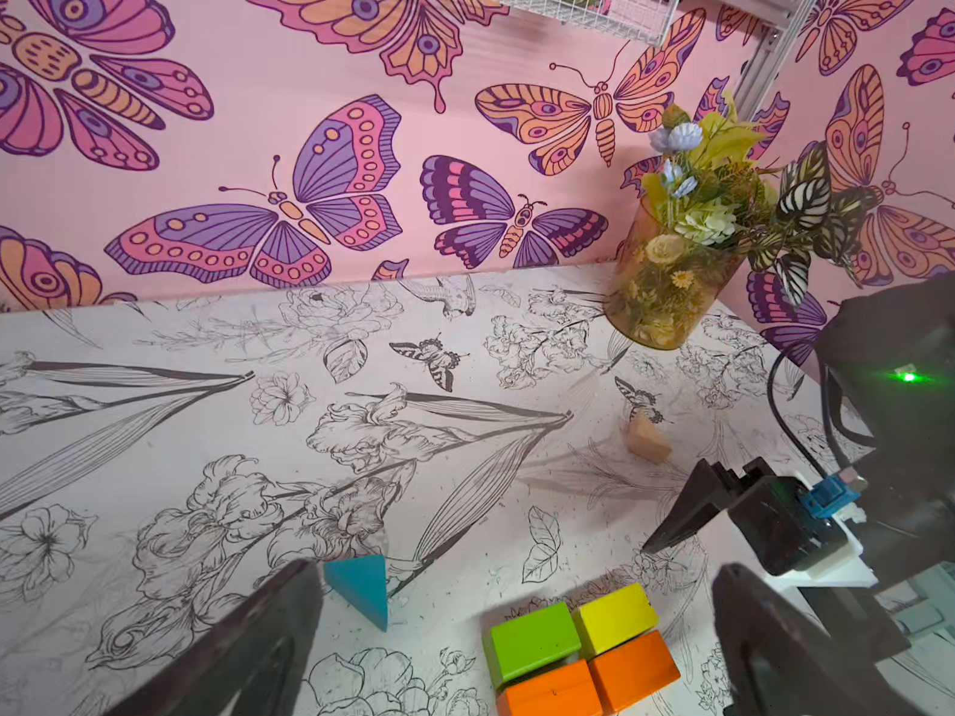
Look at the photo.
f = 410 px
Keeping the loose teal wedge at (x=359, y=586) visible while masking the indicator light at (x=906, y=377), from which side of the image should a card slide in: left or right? Right
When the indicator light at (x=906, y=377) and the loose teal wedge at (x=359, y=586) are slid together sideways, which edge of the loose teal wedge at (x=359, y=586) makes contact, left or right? Right
